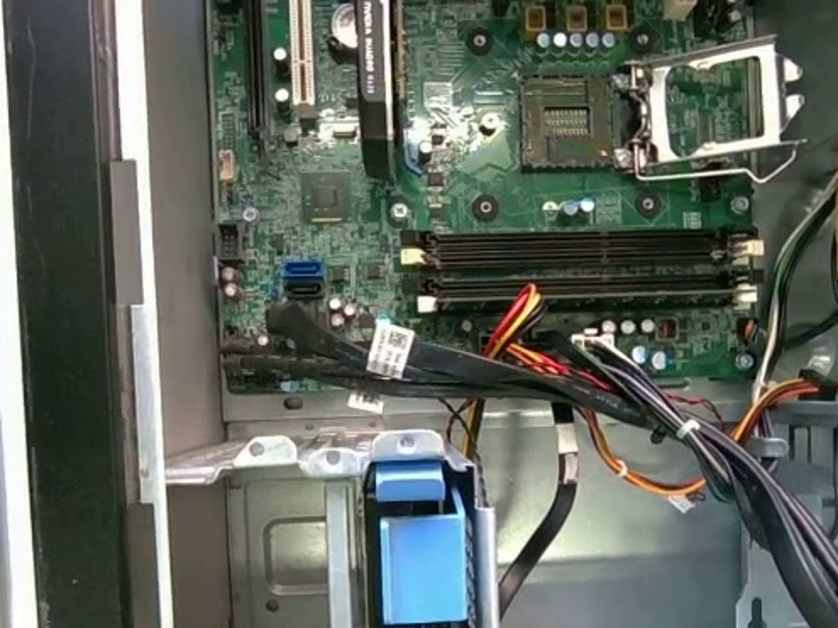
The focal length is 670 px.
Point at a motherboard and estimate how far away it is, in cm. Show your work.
Position in the image: (425, 159)
Endpoints: (217, 189), (750, 189)
Size in the image = 750 − 217 = 533 px
True size ≈ 24.3 cm
Depth = focal length × true size / size in the image = 670 × 24.3 / 533 = 30.5 cm
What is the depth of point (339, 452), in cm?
16.2
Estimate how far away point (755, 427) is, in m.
0.29
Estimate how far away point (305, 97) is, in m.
0.29
